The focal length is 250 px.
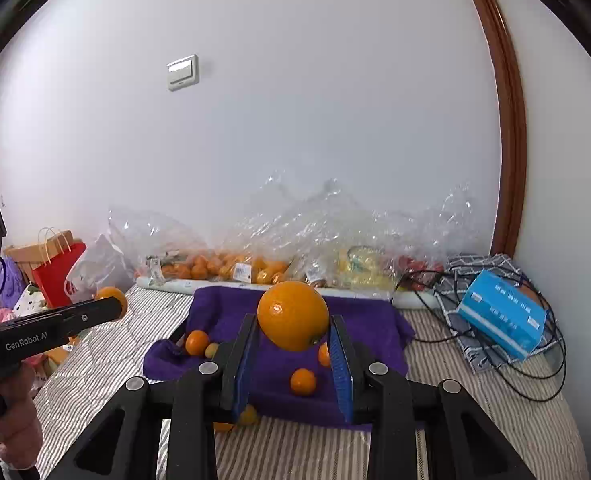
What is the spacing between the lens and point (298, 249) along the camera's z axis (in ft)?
1.706

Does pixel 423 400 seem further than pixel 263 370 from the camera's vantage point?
No

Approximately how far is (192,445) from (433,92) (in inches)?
24.87

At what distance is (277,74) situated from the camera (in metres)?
0.455

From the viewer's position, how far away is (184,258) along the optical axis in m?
0.572

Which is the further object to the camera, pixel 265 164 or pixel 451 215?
pixel 265 164

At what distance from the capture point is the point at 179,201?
595 mm

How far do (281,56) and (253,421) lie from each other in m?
0.655

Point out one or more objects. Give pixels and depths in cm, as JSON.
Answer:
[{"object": "blue tissue box", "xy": [502, 319], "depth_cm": 25.5}]

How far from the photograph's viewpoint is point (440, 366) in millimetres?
278

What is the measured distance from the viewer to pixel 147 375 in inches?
11.28

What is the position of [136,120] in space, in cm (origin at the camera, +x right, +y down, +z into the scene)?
(-43.5, -34.0, 52.4)

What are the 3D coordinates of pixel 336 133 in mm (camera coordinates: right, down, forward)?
(87, -229, 490)

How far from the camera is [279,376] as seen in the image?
0.296 metres

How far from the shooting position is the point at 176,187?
0.583m

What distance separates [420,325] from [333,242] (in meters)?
0.231

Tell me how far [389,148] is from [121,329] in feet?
2.238

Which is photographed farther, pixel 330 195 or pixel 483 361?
pixel 330 195
